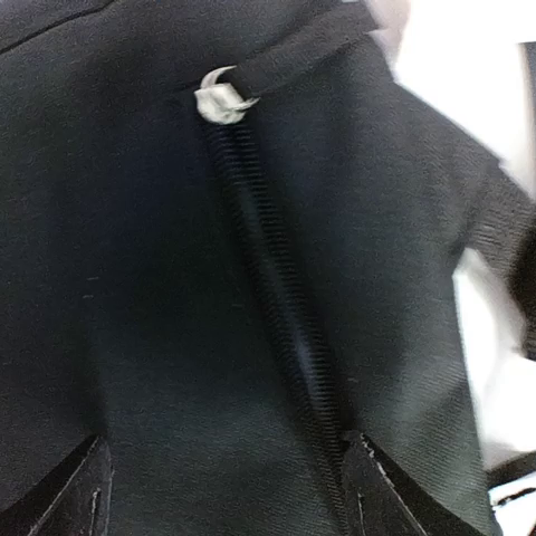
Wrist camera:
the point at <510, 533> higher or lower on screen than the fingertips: lower
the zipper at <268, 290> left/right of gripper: right
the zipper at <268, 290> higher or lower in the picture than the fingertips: higher
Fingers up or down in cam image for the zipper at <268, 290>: up
